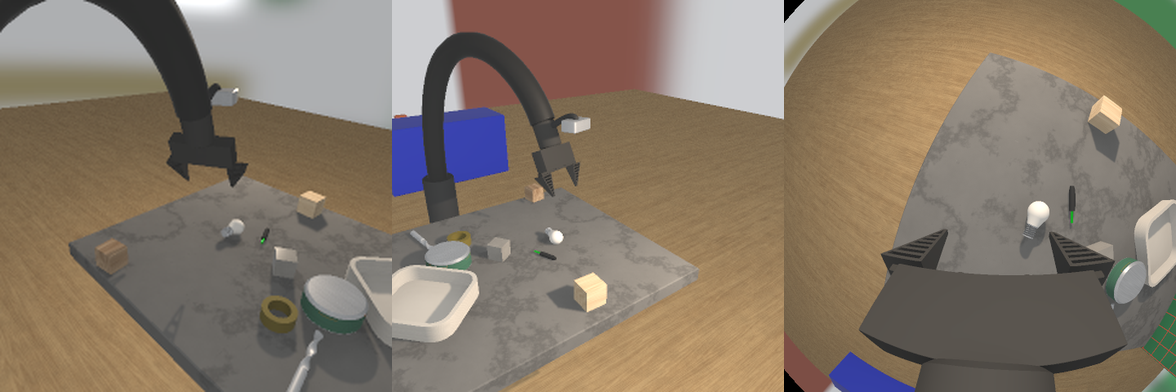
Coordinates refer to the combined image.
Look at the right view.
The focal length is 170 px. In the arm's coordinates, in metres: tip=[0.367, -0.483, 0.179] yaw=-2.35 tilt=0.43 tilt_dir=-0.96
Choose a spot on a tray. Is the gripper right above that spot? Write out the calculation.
Tray: at (1159, 240)
Where the gripper would land: (994, 220)
Error right in the picture ≈ 0.355 m
Error up in the picture ≈ -0.054 m
Picture right, in the arm's axes = (cos(yaw), sin(yaw)) = (cos(-2.35), sin(-2.35)) = (-0.703, -0.711)
Picture up, in the arm's axes = (-sin(yaw), cos(yaw)) = (0.711, -0.703)
Move = error right × picture right + error up × picture up = 0.355 × (-0.703, -0.711) + (-0.054) × (0.711, -0.703) = (-0.288, -0.214) m
Goal = tip + move = (0.367, -0.483) + (-0.288, -0.214) = (0.079, -0.697) m
Length of the move = √((-0.288)² + (-0.214)²) = 0.359 m
Lined up (within 0.02 m)? 0.359 ≥ 0.02, so no
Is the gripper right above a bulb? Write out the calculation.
Bulb: at (1036, 217)
Where the gripper would land: (994, 220)
Error right in the picture ≈ 0.052 m
Error up in the picture ≈ 0.007 m
Picture right, in the arm's axes = (cos(yaw), sin(yaw)) = (cos(-2.35), sin(-2.35)) = (-0.703, -0.711)
Picture up, in the arm's axes = (-sin(yaw), cos(yaw)) = (0.711, -0.703)
Move = error right × picture right + error up × picture up = 0.052 × (-0.703, -0.711) + 0.007 × (0.711, -0.703) = (-0.032, -0.042) m
Goal = tip + move = (0.367, -0.483) + (-0.032, -0.042) = (0.335, -0.525) m
Length of the move = √((-0.032)² + (-0.042)²) = 0.053 m
Lined up (within 0.02 m)? 0.053 ≥ 0.02, so no
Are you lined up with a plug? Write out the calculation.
Plug: at (1072, 201)
Where the gripper would land: (994, 220)
Error right in the picture ≈ 0.111 m
Error up in the picture ≈ 0.030 m
Picture right, in the arm's axes = (cos(yaw), sin(yaw)) = (cos(-2.35), sin(-2.35)) = (-0.703, -0.711)
Picture up, in the arm's axes = (-sin(yaw), cos(yaw)) = (0.711, -0.703)
Move = error right × picture right + error up × picture up = 0.111 × (-0.703, -0.711) + 0.030 × (0.711, -0.703) = (-0.057, -0.100) m
Goal = tip + move = (0.367, -0.483) + (-0.057, -0.100) = (0.310, -0.583) m
Length of the move = √((-0.057)² + (-0.100)²) = 0.115 m
Lined up (within 0.02 m)? 0.115 ≥ 0.02, so no
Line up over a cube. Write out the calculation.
Cube: at (1105, 115)
Where the gripper would land: (994, 220)
Error right in the picture ≈ 0.165 m
Error up in the picture ≈ 0.163 m
Picture right, in the arm's axes = (cos(yaw), sin(yaw)) = (cos(-2.35), sin(-2.35)) = (-0.703, -0.711)
Picture up, in the arm's axes = (-sin(yaw), cos(yaw)) = (0.711, -0.703)
Move = error right × picture right + error up × picture up = 0.165 × (-0.703, -0.711) + 0.163 × (0.711, -0.703) = (0.000, -0.232) m
Goal = tip + move = (0.367, -0.483) + (0.000, -0.232) = (0.367, -0.715) m
Length of the move = √(0.000² + (-0.232)²) = 0.232 m
Lined up before the move (within 0.02 m)? 0.232 ≥ 0.02, so no
